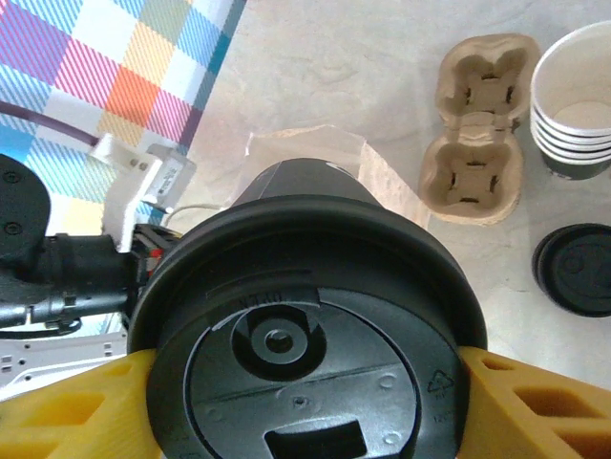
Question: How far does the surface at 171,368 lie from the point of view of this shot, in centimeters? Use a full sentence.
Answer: The z-distance from the camera to the surface at 171,368 is 7 cm.

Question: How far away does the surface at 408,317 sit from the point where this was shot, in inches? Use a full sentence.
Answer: The camera is separated from the surface at 408,317 by 3 in.

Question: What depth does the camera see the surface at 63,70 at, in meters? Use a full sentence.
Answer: The camera sees the surface at 63,70 at a depth of 0.62 m.

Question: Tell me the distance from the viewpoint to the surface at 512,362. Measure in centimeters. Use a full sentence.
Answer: Looking through the camera, the surface at 512,362 is about 8 cm away.

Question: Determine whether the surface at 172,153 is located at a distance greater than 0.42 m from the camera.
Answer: No

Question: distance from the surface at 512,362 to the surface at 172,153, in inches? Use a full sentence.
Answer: The distance separating the surface at 512,362 and the surface at 172,153 is roughly 9 in.

